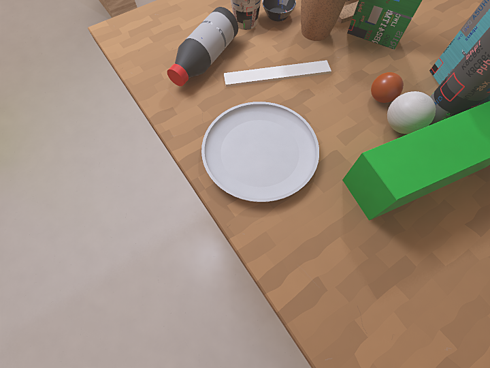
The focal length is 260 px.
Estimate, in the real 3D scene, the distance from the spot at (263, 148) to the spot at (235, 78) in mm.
139 mm
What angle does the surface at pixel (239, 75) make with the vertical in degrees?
90 degrees
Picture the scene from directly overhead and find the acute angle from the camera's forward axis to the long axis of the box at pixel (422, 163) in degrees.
68 degrees
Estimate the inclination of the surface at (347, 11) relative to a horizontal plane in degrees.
0 degrees
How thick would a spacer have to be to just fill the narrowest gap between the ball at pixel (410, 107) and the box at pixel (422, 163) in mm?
14 mm
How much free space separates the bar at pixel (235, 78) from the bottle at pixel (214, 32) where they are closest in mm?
24 mm
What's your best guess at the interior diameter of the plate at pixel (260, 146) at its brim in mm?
153 mm
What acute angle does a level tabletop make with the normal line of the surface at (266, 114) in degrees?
75 degrees
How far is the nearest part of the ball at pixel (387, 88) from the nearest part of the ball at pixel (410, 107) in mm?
7 mm
